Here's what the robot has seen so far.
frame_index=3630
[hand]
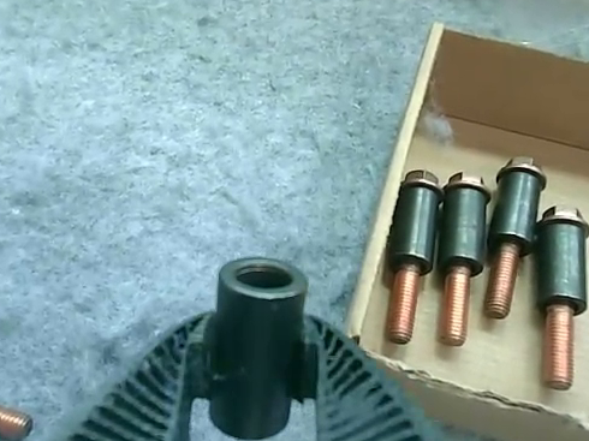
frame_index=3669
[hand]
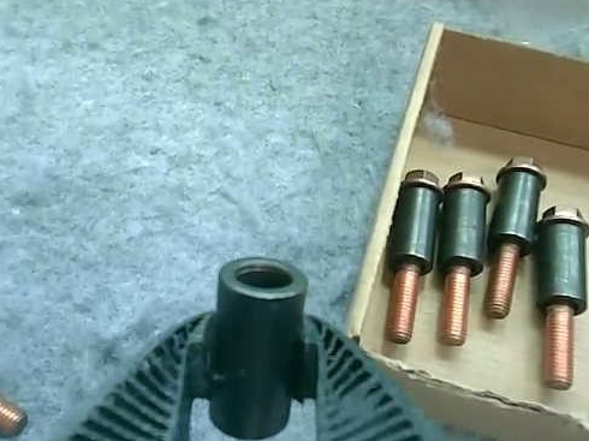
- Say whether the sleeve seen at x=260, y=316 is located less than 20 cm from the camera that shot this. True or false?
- true
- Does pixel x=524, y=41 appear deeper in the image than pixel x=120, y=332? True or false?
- true
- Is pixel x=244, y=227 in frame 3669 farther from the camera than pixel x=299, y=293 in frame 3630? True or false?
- true
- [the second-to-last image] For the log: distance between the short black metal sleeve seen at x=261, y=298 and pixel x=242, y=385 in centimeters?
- about 2.1 cm
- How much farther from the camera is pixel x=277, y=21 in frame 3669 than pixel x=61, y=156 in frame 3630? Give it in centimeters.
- 6.2 cm
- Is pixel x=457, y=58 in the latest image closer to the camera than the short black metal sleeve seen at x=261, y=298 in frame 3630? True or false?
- false
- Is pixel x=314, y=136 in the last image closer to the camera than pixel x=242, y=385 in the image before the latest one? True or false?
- false
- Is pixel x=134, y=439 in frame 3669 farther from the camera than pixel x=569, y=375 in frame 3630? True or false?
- false
